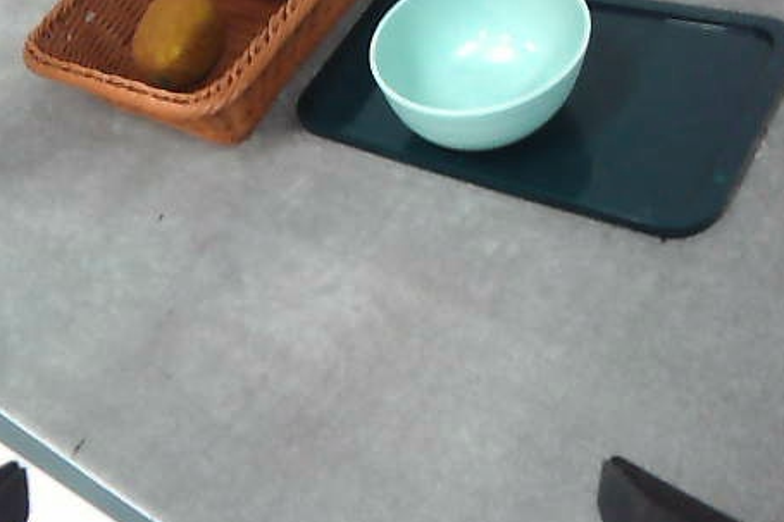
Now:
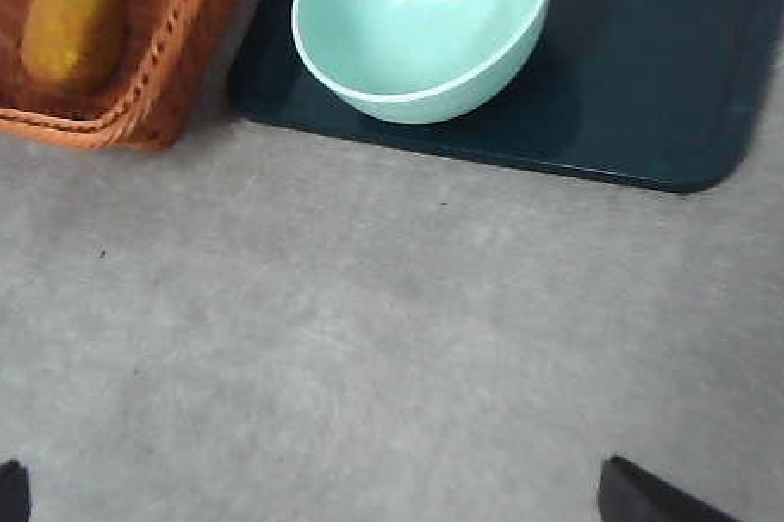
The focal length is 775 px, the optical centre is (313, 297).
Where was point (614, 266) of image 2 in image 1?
[598, 284]
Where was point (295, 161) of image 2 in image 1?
[344, 169]
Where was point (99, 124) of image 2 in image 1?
[192, 98]
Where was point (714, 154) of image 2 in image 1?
[693, 209]
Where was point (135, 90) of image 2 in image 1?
[228, 78]
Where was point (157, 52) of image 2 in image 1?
[253, 53]
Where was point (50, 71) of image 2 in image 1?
[155, 60]
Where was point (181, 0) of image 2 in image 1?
[281, 20]
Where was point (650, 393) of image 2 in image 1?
[612, 385]
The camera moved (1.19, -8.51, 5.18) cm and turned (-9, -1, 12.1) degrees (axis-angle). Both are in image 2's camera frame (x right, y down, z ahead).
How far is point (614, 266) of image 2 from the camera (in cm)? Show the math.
In image 1: (598, 284)
Lens distortion: small
Without the rotation = (598, 284) rotated by (9, 1, -12.1) degrees = (597, 98)
Parallax in y = 98 - 266 = -168 px
Pixels from centre = 98 - 297 = -199 px
Depth = (focal length * move down - pixels from centre * move ahead) / parallax = (775 * (-8.51) - (-199) * 5.18) / (-168) = (-6595.25 - (-1030.82)) / (-168) = -5564.43 / (-168) = 33.1 cm
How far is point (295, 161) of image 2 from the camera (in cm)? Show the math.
In image 1: (344, 169)
Lens distortion: small
Without the rotation = (344, 169) rotated by (9, 1, -12.1) degrees = (317, 35)
Parallax in y = 35 - 161 = -126 px
Pixels from centre = 35 - 297 = -262 px
Depth = (focal length * move down - pixels from centre * move ahead) / parallax = (775 * (-8.51) - (-262) * 5.18) / (-126) = (-6595.25 - (-1357.16)) / (-126) = -5238.09 / (-126) = 41.6 cm
